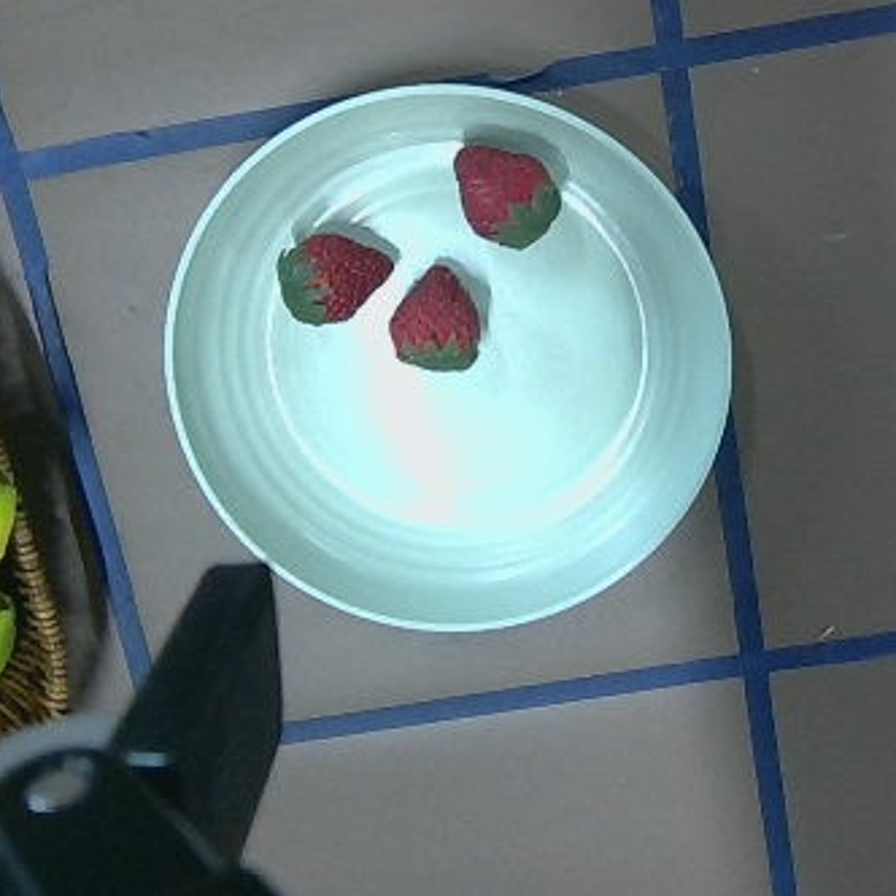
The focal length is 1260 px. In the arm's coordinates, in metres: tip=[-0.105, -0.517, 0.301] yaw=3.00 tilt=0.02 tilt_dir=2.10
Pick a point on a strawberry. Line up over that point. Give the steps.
Strawberry: pixel (508, 198)
Spot straight below the gripper: (607, 211)
Offset right in the image ≈ -0.033 m
Offset up in the image ≈ 0.009 m
Image right, in the arm's axes = (cos(yaw), sin(yaw)) = (cos(3.00), sin(3.00)) = (-0.990, 0.141)
Image up, in the arm's axes = (-sin(yaw), cos(yaw)) = (-0.141, -0.990)
Move = offset right · image right + offset up · image up = -0.033 · (-0.990, 0.141) + 0.009 · (-0.141, -0.990) = (0.031, -0.014) m
Goal = tip + move = (-0.105, -0.517) + (0.031, -0.014) = (-0.074, -0.531) m
Distance to move = √(0.031² + (-0.014)²) = 0.034 m
Lined up already (within 0.02 m)? 0.034 ≥ 0.02, so no
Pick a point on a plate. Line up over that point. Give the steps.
Plate: pixel (473, 497)
Spot straight below the gripper: (607, 211)
Offset right in the image ≈ -0.050 m
Offset up in the image ≈ -0.108 m
Image right, in the arm's axes = (cos(yaw), sin(yaw)) = (cos(3.00), sin(3.00)) = (-0.990, 0.141)
Image up, in the arm's axes = (-sin(yaw), cos(yaw)) = (-0.141, -0.990)
Move = offset right · image right + offset up · image up = -0.050 · (-0.990, 0.141) + (-0.108) · (-0.141, -0.990) = (0.065, 0.100) m
Goal = tip + move = (-0.105, -0.517) + (0.065, 0.100) = (-0.040, -0.417) m
Distance to move = √(0.065² + 0.100²) = 0.119 m
Lined up already (within 0.02 m)? 0.119 ≥ 0.02, so no
